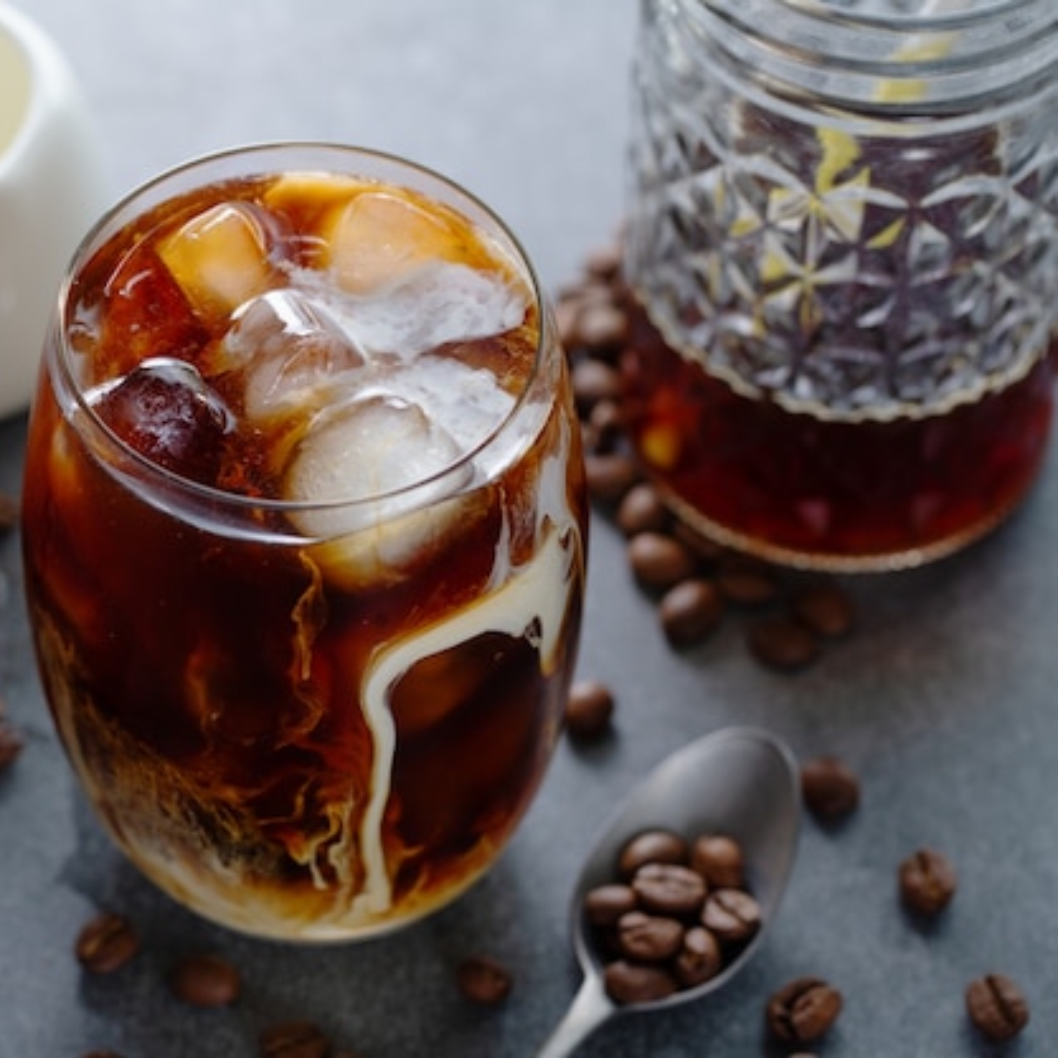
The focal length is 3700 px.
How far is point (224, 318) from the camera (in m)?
0.557
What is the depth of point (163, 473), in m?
0.533
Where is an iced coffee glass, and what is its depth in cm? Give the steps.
Position in the image: (305, 534)
Edges: (290, 145), (320, 937)
Apparent size = sqrt((320 - 290)^2 + (937 - 145)^2) = 793 px
Physical size: about 11.9 cm
Distance = focal length * physical size / apparent size = 3700 * 11.9 / 793 = 55.5 cm
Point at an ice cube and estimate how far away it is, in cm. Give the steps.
Position in the image: (376, 488)
Edges: (341, 584), (407, 402)
Apparent size = sqrt((407 - 341)^2 + (584 - 402)^2) = 194 px
Physical size: about 2.8 cm
Distance = focal length * physical size / apparent size = 3700 * 2.8 / 194 = 53.4 cm
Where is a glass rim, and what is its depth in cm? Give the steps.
Position in the image: (211, 176)
Edges: (49, 343), (536, 272)
Apparent size = sqrt((536 - 49)^2 + (343 - 272)^2) = 492 px
Physical size: about 7.6 cm
Distance = focal length * physical size / apparent size = 3700 * 7.6 / 492 = 57.2 cm
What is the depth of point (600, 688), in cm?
65.6
